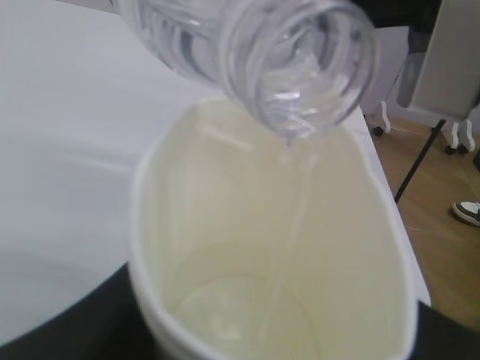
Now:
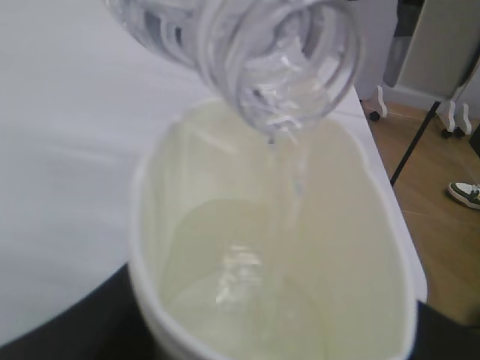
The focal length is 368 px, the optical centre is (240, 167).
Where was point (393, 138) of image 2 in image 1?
[397, 153]
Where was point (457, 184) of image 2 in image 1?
[462, 203]
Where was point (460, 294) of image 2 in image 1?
[463, 313]
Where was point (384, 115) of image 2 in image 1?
[387, 130]
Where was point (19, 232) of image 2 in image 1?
[23, 235]
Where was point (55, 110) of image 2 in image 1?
[63, 116]
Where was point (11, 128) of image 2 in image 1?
[19, 133]
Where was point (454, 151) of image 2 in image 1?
[458, 168]
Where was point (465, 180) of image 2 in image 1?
[469, 198]
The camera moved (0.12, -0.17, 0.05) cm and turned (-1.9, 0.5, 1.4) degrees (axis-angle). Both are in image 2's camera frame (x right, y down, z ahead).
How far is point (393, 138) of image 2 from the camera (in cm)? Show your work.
Match in image 1: (397, 153)
Lens distortion: small
Corrected for the turn = (397, 153) rotated by (1.9, -0.5, -1.4) degrees = (393, 137)
Disparity in y = 137 − 138 = -1 px, too small to triangulate
Estimated depth ≈ 186.3 cm
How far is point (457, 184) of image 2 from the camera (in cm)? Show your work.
Match in image 1: (462, 203)
Lens distortion: small
Corrected for the turn = (462, 203) rotated by (1.9, -0.5, -1.4) degrees = (458, 185)
Disparity in x = 458 − 457 = 1 px, too small to triangulate
Estimated depth ≈ 156.0 cm
